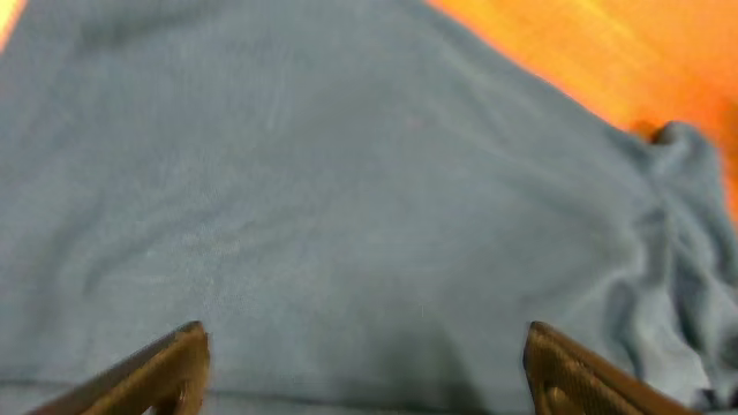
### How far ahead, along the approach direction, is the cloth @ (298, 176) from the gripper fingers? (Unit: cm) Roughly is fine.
13

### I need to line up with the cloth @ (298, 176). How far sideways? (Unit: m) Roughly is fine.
left by 0.04

